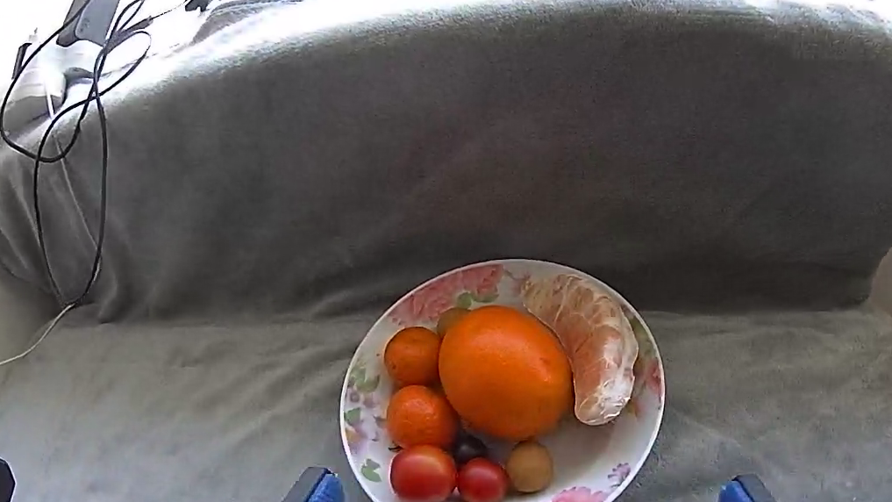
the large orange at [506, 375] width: 6 cm
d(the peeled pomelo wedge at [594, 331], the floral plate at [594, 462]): 7 cm
